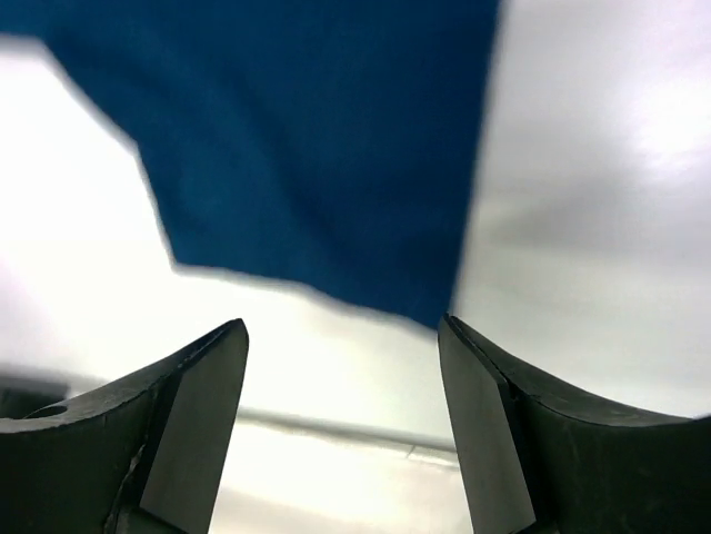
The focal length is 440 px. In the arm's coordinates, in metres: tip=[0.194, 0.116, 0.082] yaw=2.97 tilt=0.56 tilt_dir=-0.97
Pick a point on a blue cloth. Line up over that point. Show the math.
Blue cloth: pixel (304, 130)
Spot straight below the gripper: (399, 256)
Offset right in the picture ≈ -0.041 m
Offset up in the picture ≈ 0.054 m
Picture right, in the arm's axes = (cos(yaw), sin(yaw)) = (cos(2.97), sin(2.97)) = (-0.985, 0.171)
Picture up, in the arm's axes = (-sin(yaw), cos(yaw)) = (-0.171, -0.985)
Move = offset right * picture right + offset up * picture up = -0.041 * (-0.985, 0.171) + 0.054 * (-0.171, -0.985) = (0.031, -0.060) m
New position = tip + move = (0.194, 0.116) + (0.031, -0.060) = (0.225, 0.056) m
Length of the move = sqrt(0.031^2 + (-0.060)^2) = 0.068 m
Lined up to begin with (within 0.02 m)? 0.068 >= 0.02, so no
